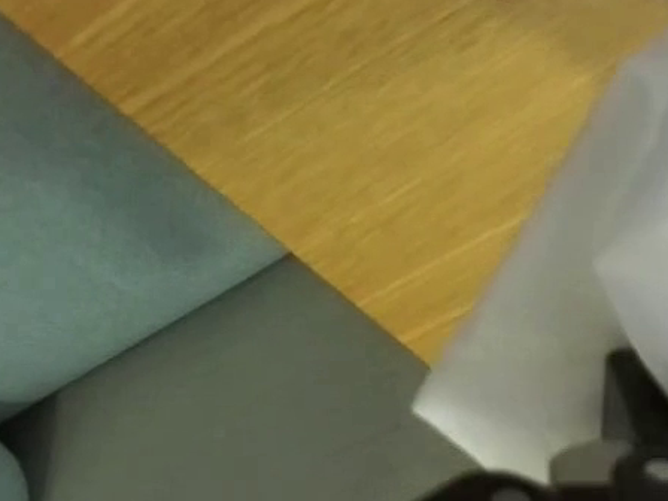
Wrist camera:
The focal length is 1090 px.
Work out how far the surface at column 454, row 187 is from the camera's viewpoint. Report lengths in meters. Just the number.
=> 0.335
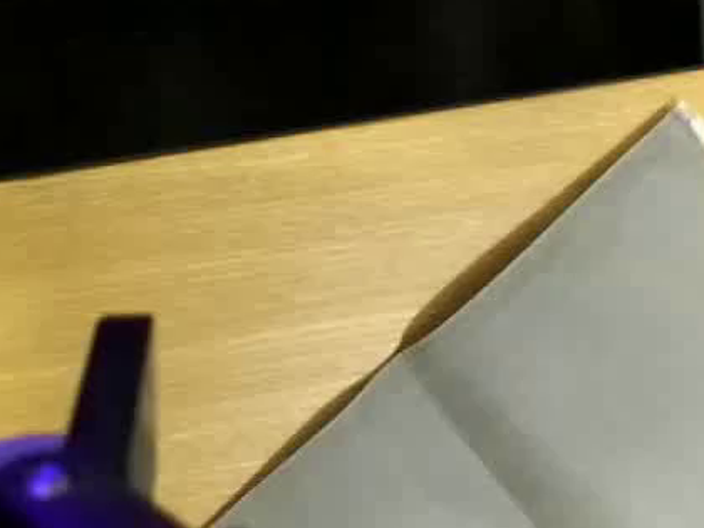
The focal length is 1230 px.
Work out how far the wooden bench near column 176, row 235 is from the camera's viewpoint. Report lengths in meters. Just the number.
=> 0.501
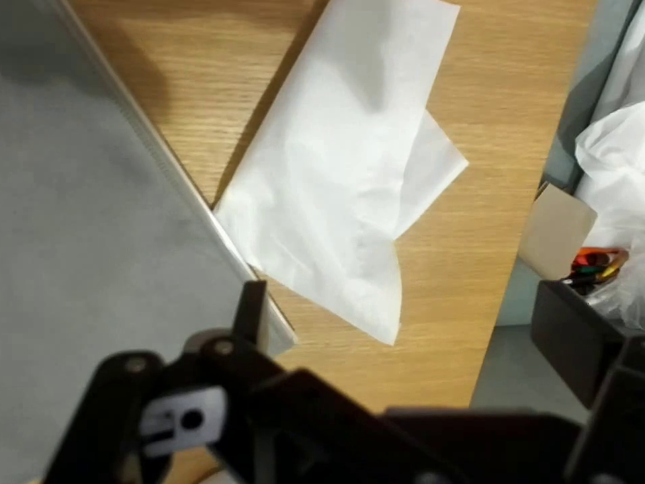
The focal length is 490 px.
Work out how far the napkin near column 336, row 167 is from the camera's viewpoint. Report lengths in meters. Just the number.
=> 0.234
